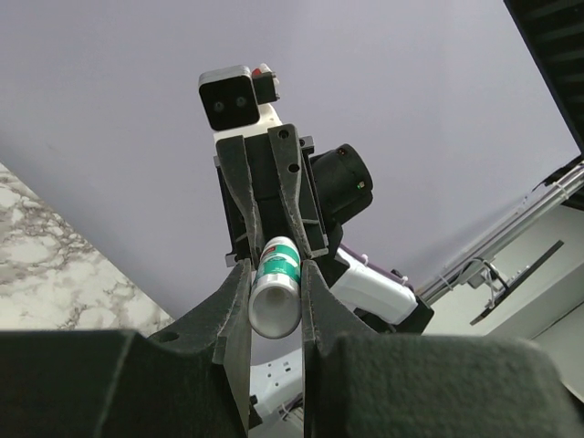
how far the surface at column 103, row 168 from the surface at column 59, row 56
a) 48 millimeters
b) 23 millimeters
c) 103 millimeters
d) 218 millimeters
d)
Distance of the surface at column 59, row 56 from the lens?
a) 666 millimeters
b) 352 millimeters
c) 186 millimeters
a)
Camera distance of the surface at column 103, row 168?
a) 730 millimeters
b) 334 millimeters
c) 153 millimeters
a)
Pick the farther one: the surface at column 561, row 197 or the surface at column 524, row 297.
a) the surface at column 524, row 297
b) the surface at column 561, row 197
a)
How far does the camera sit from the surface at column 421, row 154?
a) 180 millimeters
b) 765 millimeters
c) 1580 millimeters
d) 371 millimeters
b)
At what distance from the camera does the surface at column 497, row 30 appear?
a) 358 millimeters
b) 699 millimeters
b)
